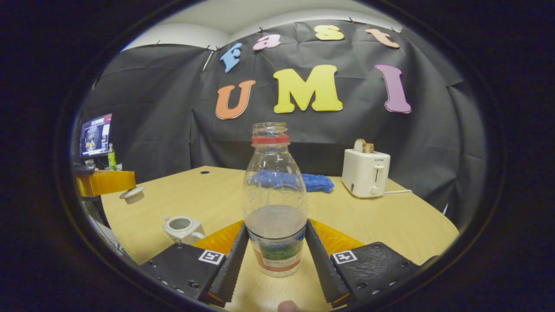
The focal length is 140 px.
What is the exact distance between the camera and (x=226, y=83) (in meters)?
0.77

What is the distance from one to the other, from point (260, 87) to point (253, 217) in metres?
0.76

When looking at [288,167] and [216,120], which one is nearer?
[288,167]

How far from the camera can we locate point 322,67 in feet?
1.68

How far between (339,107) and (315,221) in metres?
0.54

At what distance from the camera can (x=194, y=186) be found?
1.458 ft

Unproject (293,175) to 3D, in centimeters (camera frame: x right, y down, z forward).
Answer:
(1.2, 1.3, 10.3)

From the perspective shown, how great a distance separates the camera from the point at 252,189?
10.0 centimetres

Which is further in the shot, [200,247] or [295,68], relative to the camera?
[295,68]

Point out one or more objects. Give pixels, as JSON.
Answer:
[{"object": "lid", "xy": [132, 194]}, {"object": "desk", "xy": [390, 221]}, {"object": "water bottle", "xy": [274, 203]}]

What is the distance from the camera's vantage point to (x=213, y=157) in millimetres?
839

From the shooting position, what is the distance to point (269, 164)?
0.10 meters

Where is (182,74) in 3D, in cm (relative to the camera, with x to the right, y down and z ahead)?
(-77.1, -77.8, 71.1)

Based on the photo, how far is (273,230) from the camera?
97 millimetres

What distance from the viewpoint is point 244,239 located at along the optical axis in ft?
0.34

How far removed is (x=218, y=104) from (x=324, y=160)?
76.0cm

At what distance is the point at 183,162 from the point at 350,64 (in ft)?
3.95

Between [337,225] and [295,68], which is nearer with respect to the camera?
[337,225]
